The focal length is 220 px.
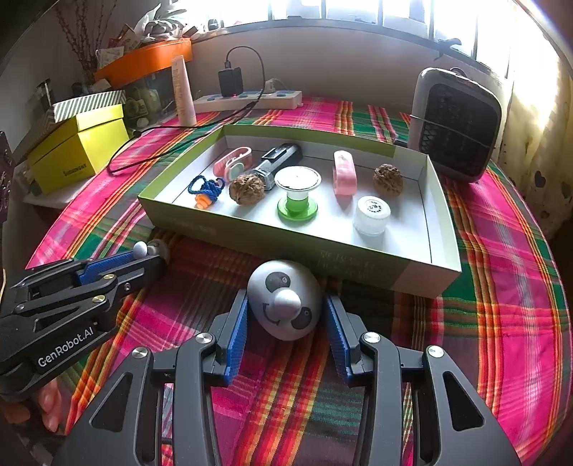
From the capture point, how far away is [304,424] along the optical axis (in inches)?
3.31

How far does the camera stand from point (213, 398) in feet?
0.31

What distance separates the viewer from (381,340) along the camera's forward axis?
0.242 feet

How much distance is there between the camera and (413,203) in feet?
0.60

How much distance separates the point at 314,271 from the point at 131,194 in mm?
235

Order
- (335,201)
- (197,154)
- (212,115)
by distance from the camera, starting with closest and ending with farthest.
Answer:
1. (335,201)
2. (197,154)
3. (212,115)

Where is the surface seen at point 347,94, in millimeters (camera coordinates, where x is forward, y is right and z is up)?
(454, 160, 368)

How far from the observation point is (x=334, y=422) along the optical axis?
0.273ft

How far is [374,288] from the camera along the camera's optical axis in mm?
133

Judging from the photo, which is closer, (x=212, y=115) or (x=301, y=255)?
(x=301, y=255)

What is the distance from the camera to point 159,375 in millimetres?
60

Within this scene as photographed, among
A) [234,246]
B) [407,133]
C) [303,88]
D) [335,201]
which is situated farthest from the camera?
[303,88]

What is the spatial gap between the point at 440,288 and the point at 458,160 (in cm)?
18.4

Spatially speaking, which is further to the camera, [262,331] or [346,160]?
[346,160]

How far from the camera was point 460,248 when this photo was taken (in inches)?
5.80

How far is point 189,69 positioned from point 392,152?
620 millimetres

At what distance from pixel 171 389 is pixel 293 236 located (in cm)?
11.7

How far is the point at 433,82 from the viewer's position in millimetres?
152

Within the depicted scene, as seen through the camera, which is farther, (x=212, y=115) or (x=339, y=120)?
(x=212, y=115)

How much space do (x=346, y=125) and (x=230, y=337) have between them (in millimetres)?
344

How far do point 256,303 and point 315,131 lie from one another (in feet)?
0.60

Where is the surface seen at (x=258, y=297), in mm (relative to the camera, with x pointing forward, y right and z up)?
(108, -13, -29)

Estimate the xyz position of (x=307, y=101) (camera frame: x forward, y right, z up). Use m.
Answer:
(0.410, 0.049, 0.300)
